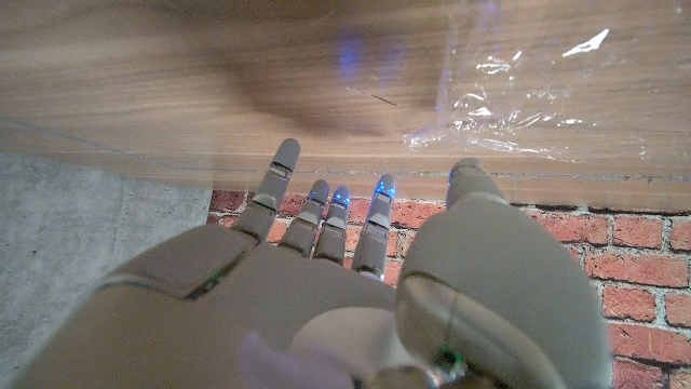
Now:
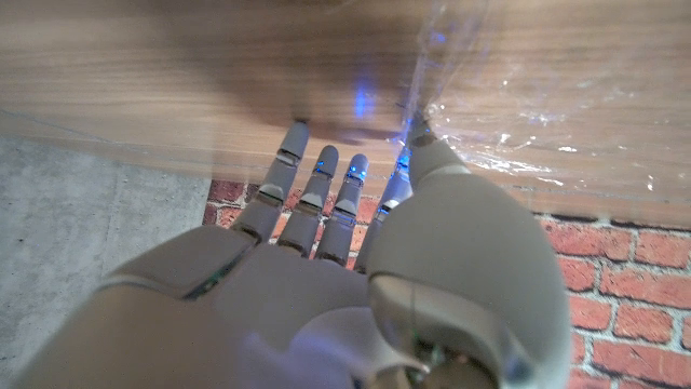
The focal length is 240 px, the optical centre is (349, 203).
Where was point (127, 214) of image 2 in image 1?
[133, 226]
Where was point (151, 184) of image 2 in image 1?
[155, 196]
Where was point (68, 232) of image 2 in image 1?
[77, 244]
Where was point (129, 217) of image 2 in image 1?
[134, 229]
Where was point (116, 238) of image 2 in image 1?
[122, 249]
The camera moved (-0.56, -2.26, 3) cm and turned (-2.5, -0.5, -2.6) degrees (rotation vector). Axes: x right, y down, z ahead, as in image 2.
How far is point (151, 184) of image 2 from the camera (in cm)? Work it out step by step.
Same point in image 1: (155, 196)
Lens distortion: small
With the camera's turn undone = (155, 196) rotated by (2.5, 0.5, 2.6) degrees = (159, 177)
Parallax in x = 159 - 151 = 8 px, too small to triangulate
Estimated depth ≈ 61.9 cm
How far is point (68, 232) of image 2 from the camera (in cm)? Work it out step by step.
Same point in image 1: (77, 244)
Lens distortion: small
With the camera's turn undone = (77, 244) rotated by (2.5, 0.5, 2.6) degrees = (82, 221)
Parallax in x = 82 - 68 = 14 px
Pixels from centre = 82 - 349 = -267 px
Depth = (focal length × move right - pixels from centre × move ahead) / parallax = (240 × (-0.56) - (-267) × 3) / 14 = (-134.4 - (-801)) / 14 = 666.6 / 14 = 47.6 cm
